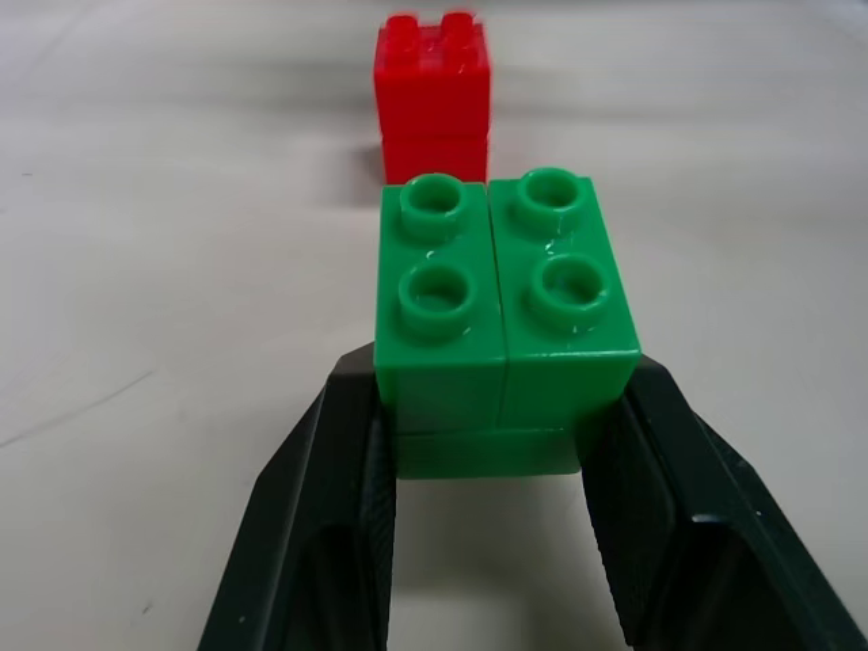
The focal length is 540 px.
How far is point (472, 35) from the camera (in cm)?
15.1
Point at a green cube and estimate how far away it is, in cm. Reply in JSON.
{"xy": [438, 345], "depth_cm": 6.8}
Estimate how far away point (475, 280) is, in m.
0.075
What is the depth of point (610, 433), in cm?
7.6
